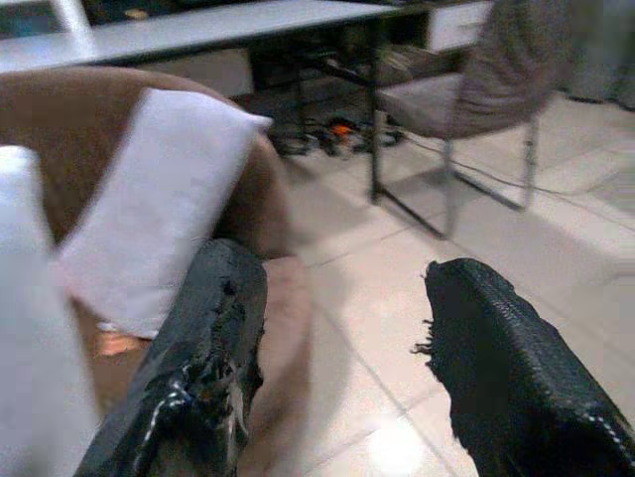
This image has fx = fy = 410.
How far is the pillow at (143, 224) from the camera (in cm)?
64.5
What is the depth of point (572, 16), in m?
0.990
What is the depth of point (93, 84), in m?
0.831
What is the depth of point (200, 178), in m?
0.625
